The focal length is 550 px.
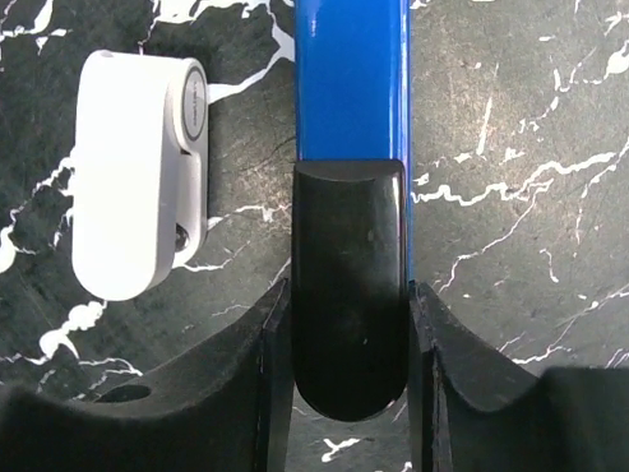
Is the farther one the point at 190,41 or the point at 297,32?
the point at 190,41

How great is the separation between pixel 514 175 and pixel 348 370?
0.086 metres

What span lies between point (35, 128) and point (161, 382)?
0.131m

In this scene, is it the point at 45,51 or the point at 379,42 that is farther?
the point at 45,51

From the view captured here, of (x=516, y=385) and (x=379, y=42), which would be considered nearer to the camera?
(x=516, y=385)

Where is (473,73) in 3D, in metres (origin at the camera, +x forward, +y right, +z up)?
(0.163, 0.049, 0.050)

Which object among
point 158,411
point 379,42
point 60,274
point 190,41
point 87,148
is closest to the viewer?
point 158,411

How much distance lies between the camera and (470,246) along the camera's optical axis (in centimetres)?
17.9

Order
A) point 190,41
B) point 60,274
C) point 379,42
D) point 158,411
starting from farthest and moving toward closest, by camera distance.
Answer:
point 60,274 > point 190,41 > point 379,42 > point 158,411

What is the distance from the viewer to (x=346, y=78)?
0.407 ft

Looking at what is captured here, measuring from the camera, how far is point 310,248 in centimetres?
12.6

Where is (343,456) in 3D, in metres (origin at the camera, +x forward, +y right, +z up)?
(0.208, 0.012, -0.082)

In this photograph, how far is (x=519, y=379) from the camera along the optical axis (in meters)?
0.077

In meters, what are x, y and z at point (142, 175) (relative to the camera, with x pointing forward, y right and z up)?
(0.148, -0.044, 0.016)

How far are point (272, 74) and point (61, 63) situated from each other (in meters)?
0.064

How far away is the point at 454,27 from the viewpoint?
160mm

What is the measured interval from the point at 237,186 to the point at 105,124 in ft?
0.153

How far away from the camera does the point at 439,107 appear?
0.168m

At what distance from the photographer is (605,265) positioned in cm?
17.6

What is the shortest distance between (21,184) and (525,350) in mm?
177

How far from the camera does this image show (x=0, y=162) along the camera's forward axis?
7.40 inches

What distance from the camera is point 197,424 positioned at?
0.225 ft

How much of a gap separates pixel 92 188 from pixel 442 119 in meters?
0.101
